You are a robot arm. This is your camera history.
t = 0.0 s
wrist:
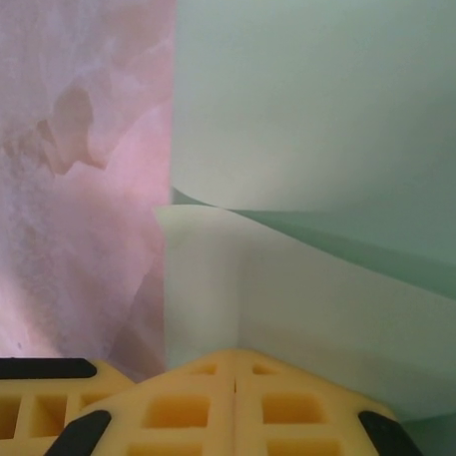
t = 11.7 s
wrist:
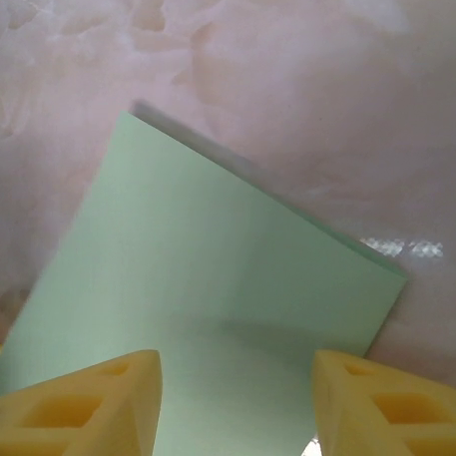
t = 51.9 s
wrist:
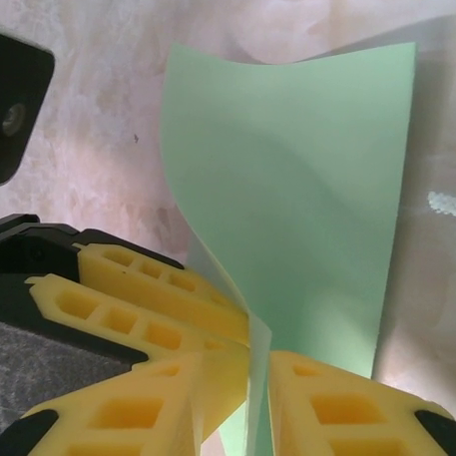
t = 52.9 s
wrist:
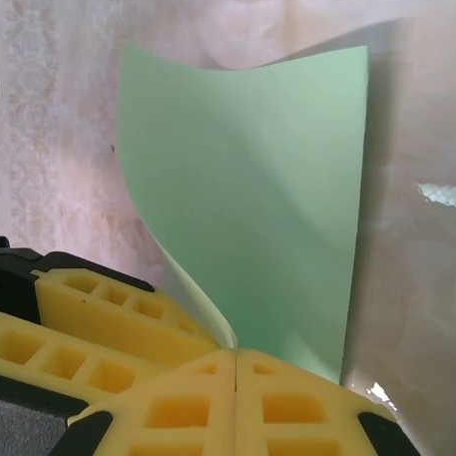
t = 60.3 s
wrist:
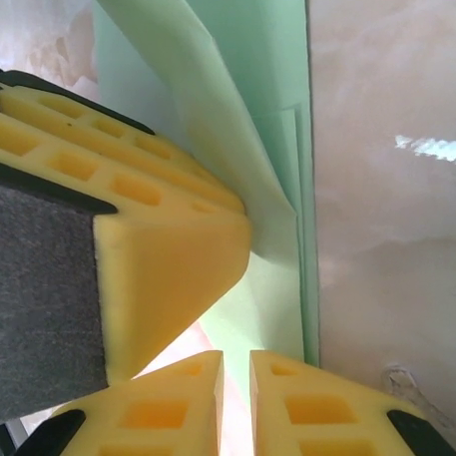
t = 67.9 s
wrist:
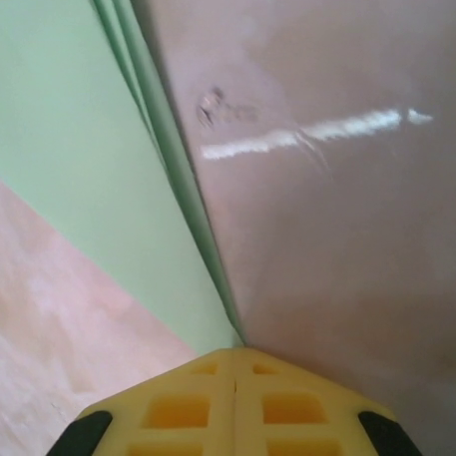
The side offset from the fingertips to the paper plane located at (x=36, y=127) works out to 5.6 centimeters to the left.
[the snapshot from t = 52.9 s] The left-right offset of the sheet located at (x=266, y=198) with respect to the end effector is 0.8 centimeters to the right.
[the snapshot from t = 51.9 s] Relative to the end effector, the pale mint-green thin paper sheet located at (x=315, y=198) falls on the right.
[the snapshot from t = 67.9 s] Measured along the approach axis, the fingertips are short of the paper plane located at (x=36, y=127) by 4.0 centimeters.
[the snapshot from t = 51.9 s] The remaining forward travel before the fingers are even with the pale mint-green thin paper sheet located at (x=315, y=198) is 4.0 centimeters.
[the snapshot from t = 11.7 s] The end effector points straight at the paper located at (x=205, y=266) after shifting 0.9 centimeters to the left and 1.3 centimeters up.
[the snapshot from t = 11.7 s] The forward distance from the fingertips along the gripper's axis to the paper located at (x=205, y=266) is 2.5 centimeters.
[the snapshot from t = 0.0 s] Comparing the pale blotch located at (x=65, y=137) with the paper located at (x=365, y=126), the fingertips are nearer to the paper.
